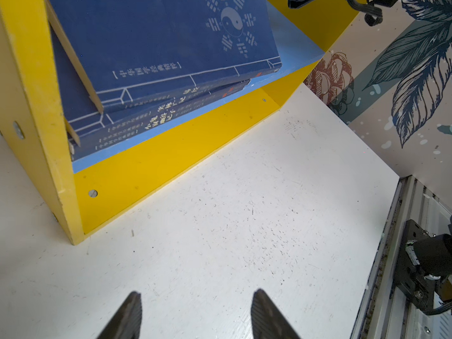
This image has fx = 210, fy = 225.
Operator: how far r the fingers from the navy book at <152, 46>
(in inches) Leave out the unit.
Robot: 5.5
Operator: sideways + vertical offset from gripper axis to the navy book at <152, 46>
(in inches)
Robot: 1.0 left, 3.8 up
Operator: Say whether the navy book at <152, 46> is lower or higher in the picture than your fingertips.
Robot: higher
